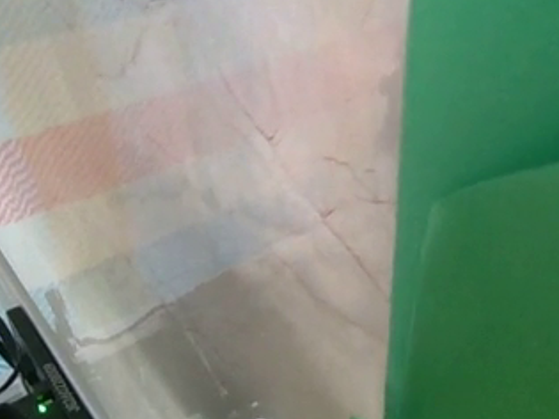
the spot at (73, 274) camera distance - 0.29 m
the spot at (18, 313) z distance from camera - 0.50 m
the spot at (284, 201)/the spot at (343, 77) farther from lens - the spot at (284, 201)
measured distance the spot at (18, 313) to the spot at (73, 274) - 0.24 m
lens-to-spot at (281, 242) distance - 0.12 m
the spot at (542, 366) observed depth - 0.07 m
